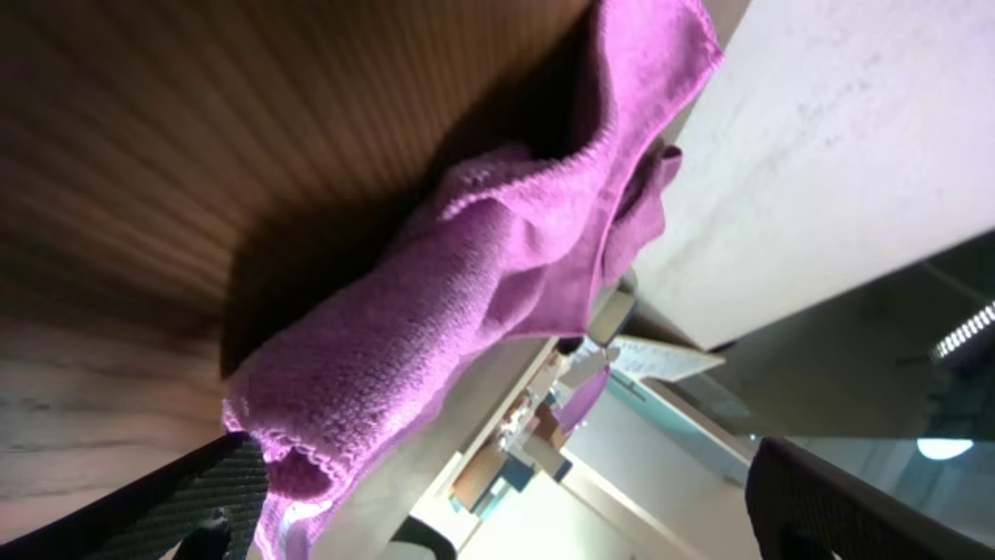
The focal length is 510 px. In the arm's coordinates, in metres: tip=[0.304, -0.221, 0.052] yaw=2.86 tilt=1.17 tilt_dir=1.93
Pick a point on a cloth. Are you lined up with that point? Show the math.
Cloth: at (530, 231)
Spot straight below the gripper: (257, 274)
Gap right in the picture ≈ 0.064 m
Gap up in the picture ≈ -0.060 m (measured parallel to the ground, though from here the point appears above the landing spot)
Picture right, in the arm's axes = (cos(yaw), sin(yaw)) = (cos(2.86), sin(2.86)) = (-0.961, 0.278)
Picture up, in the arm's axes = (-sin(yaw), cos(yaw)) = (-0.278, -0.961)
Move = gap right × picture right + gap up × picture up = 0.064 × (-0.961, 0.278) + (-0.060) × (-0.278, -0.961) = (-0.045, 0.075) m
New position = tip + move = (0.304, -0.221) + (-0.045, 0.075) = (0.259, -0.146) m
Length of the move = √((-0.045)² + 0.075²) = 0.087 m
Lined up (within 0.02 m)? 0.087 ≥ 0.02, so no
